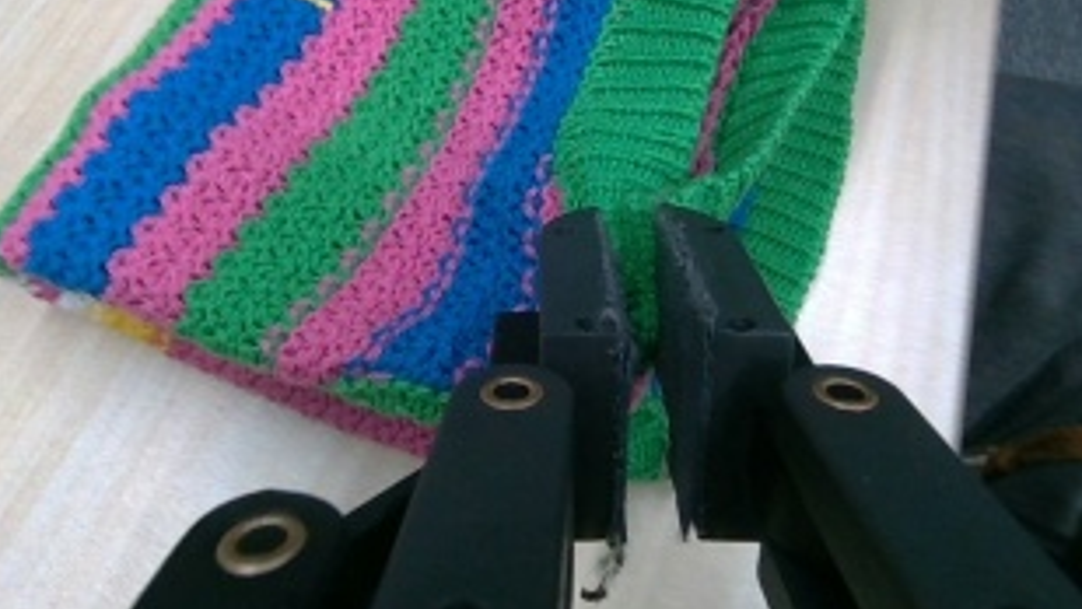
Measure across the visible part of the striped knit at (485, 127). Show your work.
True span ≈ 12.6 cm
Opposite edges: (68, 127), (849, 127)
Apparent span = 849 - 68 = 781 px
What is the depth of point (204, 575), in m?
0.054
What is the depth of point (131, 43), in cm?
16.5
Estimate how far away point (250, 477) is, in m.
0.129
